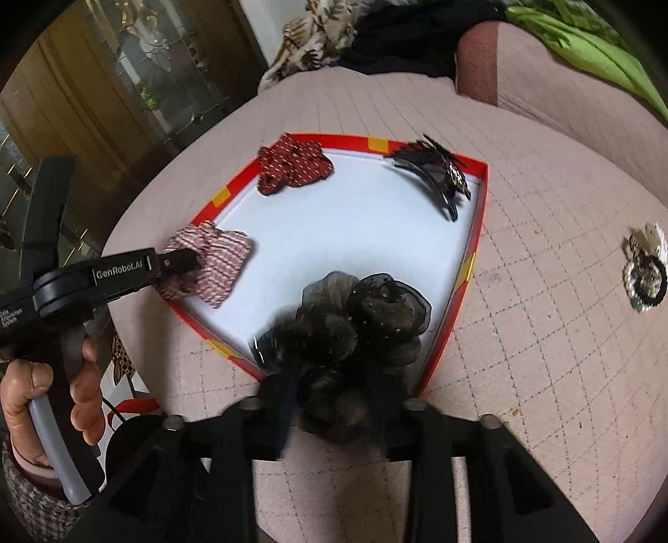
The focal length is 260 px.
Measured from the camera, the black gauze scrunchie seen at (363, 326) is 13.0 centimetres away.
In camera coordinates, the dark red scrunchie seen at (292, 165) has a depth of 25.3 centimetres.
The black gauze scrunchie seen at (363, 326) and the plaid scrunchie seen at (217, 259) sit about 14.0 centimetres from each other.
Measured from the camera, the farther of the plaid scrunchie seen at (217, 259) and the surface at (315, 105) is the surface at (315, 105).
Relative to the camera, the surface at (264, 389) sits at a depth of 8.6 centimetres.
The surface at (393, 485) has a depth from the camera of 12.2 centimetres.
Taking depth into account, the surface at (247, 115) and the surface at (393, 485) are 70.9 centimetres apart.
